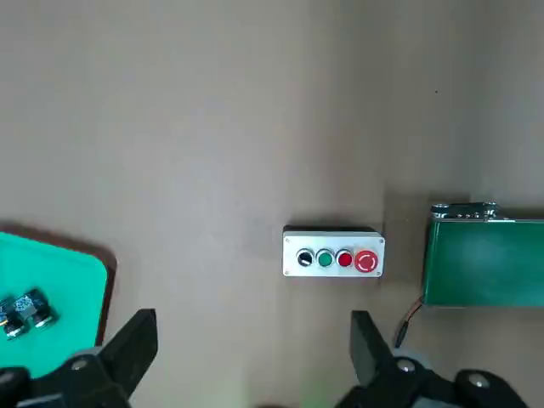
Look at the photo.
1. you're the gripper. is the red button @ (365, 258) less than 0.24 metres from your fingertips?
no
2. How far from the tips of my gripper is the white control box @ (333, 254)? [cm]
41.1 centimetres
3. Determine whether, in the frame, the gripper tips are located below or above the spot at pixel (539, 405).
above
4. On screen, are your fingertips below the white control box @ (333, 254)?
yes
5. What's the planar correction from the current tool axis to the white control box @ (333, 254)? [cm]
right: 10.2 centimetres; down: 7.6 centimetres
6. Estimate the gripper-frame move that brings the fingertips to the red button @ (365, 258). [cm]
right: 15.3 centimetres; down: 8.0 centimetres; forward: 37.9 centimetres
